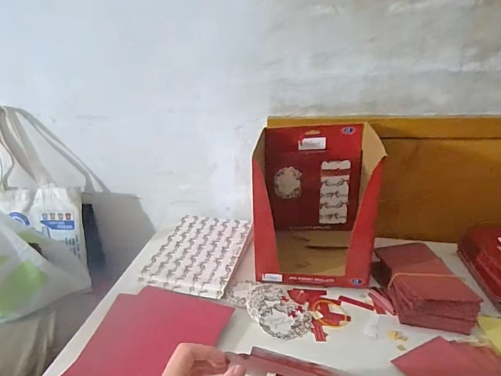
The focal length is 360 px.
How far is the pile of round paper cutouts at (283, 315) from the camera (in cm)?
61.8
